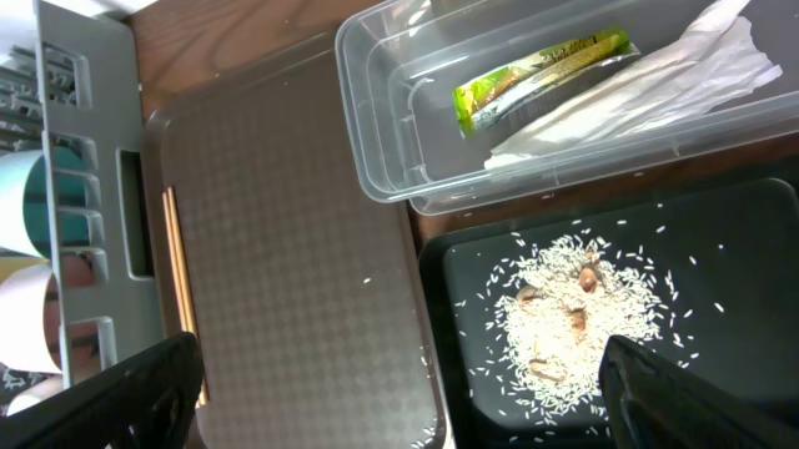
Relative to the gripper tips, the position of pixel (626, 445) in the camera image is lower.
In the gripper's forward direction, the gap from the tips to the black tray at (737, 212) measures 18.5 centimeters.
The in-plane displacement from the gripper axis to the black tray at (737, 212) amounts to 23.4 centimeters right and 3.7 centimeters down.
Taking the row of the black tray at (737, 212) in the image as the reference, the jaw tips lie below it.
